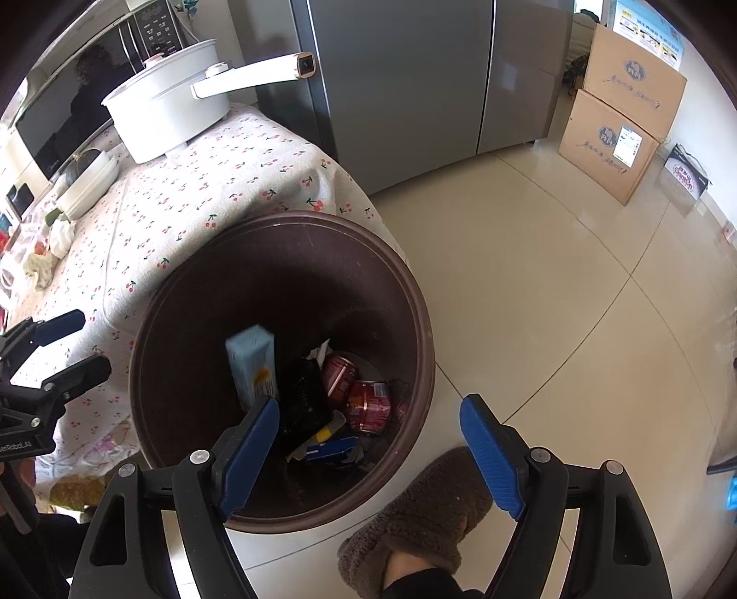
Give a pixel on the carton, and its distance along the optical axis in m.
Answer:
[254,364], 0.309 m

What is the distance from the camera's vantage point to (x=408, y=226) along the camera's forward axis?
23.08 inches

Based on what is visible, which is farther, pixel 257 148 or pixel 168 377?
pixel 257 148

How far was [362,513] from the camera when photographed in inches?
14.44

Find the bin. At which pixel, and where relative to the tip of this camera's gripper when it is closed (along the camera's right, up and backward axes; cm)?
(424, 323), offset (3.3, 3.7, -5.0)

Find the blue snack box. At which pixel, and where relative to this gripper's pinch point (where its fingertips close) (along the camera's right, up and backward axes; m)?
[332, 449], offset (-0.051, -0.127, -0.212)

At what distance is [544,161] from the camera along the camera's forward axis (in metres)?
0.700

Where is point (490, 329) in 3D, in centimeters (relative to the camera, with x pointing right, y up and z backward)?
(21.7, -0.9, -47.9)

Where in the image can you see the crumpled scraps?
(46,249)

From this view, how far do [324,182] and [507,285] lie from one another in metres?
0.418

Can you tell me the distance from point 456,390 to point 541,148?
0.929 metres

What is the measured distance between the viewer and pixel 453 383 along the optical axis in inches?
17.53

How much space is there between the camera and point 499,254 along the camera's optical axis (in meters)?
0.546

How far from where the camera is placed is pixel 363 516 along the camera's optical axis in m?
0.365

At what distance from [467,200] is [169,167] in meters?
0.628

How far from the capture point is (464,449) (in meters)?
0.389

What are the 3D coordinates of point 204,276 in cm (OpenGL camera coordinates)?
(-16.1, 4.7, -23.9)

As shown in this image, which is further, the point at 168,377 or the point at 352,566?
the point at 352,566

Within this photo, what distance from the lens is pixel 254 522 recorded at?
13.2cm

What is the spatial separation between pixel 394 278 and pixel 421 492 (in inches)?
11.81
